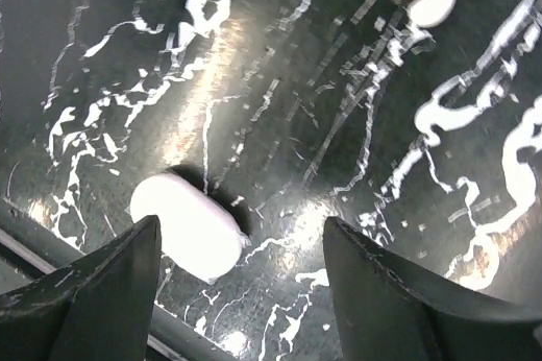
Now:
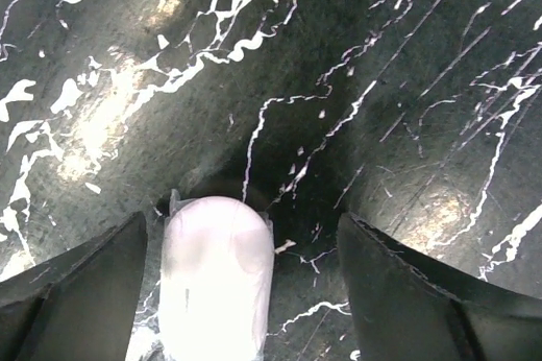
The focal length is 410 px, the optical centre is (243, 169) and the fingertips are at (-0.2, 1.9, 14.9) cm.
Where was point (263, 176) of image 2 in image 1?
[215, 153]
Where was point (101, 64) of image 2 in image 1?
[109, 91]
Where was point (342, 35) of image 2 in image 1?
[251, 53]
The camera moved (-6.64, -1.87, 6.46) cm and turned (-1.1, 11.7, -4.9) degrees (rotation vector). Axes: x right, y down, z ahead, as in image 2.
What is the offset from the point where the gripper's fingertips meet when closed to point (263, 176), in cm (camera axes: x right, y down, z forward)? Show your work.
Match in image 1: (215, 153)
Lens distortion: small
With the camera's turn undone = (215, 153) rotated by (1.1, -11.7, 4.9) degrees = (130, 138)
Parallax in x = 130 − 263 = -133 px
Pixels from centre = 130 − 243 = -113 px
Depth = (focal length × move right − pixels from centre × move ahead) / parallax = (410 × (-6.64) − (-113) × 6.46) / (-133) = (-2722.4 − (-729.98)) / (-133) = -1992.42 / (-133) = 15.0 cm
Right of the camera = (x − centre x) × depth / focal length = (263 − 243) × 15.0 / 410 = 0.7 cm
Down from the camera = (y − centre y) × depth / focal length = (176 − 169) × 15.0 / 410 = 0.3 cm
From the fingertips = (right, down, depth) − fingertips = (0.7, 0.3, 15.0) − (-0.2, 1.9, 14.9) = (0.9, -1.6, 0.1) cm
Would closing now pinch that exact spot? maybe
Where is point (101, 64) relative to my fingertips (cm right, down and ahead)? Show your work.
Match in image 1: (109, 91)
Lens distortion: small
With the camera's turn undone = (109, 91) rotated by (1.1, -11.7, 4.9) degrees = (16, 59)
Parallax in x = 16 − 101 = -85 px
Pixels from centre = 16 − 243 = -227 px
Depth = (focal length × move right − pixels from centre × move ahead) / parallax = (410 × (-6.64) − (-227) × 6.46) / (-85) = (-2722.4 − (-1466.42)) / (-85) = -1255.98 / (-85) = 14.8 cm
Right of the camera = (x − centre x) × depth / focal length = (101 − 243) × 14.8 / 410 = -5.1 cm
Down from the camera = (y − centre y) × depth / focal length = (64 − 169) × 14.8 / 410 = -3.8 cm
From the fingertips = (right, down, depth) − fingertips = (-5.1, -3.8, 14.8) − (-0.2, 1.9, 14.9) = (-4.9, -5.7, -0.1) cm
Would closing now pinch that exact spot? no
